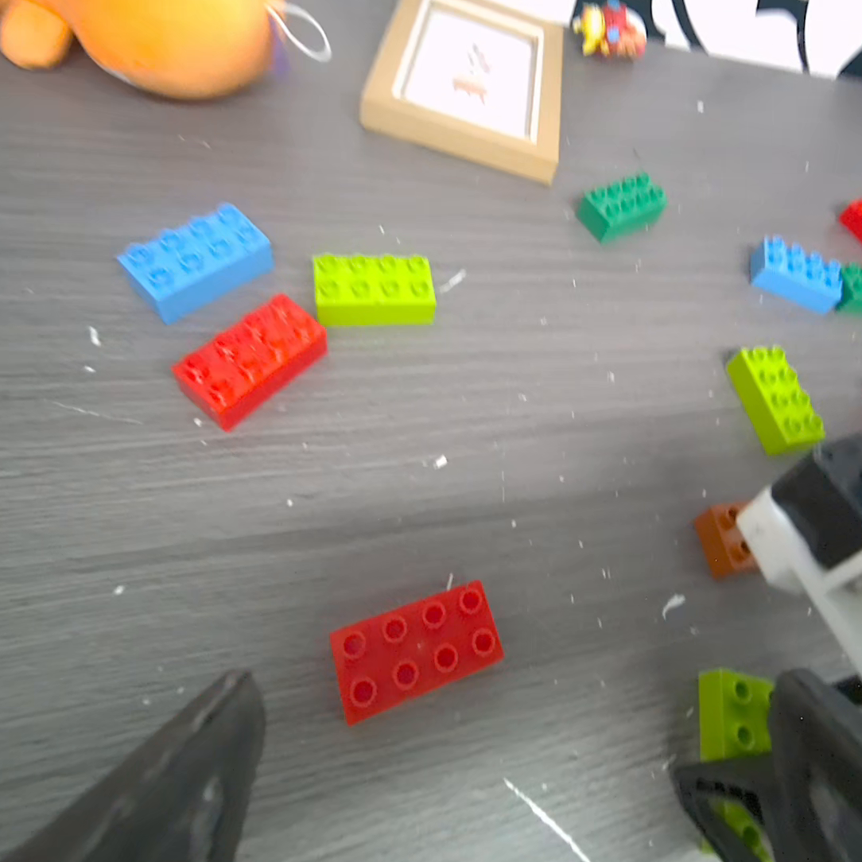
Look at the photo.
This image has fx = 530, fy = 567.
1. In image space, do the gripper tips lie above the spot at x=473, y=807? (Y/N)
Y.
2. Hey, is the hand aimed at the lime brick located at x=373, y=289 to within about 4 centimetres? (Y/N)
N
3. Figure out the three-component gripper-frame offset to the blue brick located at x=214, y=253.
Looks like 15.2 centimetres to the left, 2.7 centimetres up and 21.9 centimetres forward.
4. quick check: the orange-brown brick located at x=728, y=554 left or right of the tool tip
For the orange-brown brick located at x=728, y=554, it's right.
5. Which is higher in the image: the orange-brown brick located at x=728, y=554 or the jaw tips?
In the image, the orange-brown brick located at x=728, y=554 appears higher than the jaw tips.
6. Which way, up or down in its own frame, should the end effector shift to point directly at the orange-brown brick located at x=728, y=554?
To aim directly at the orange-brown brick located at x=728, y=554, the end effector must shift, in its own frame, down.
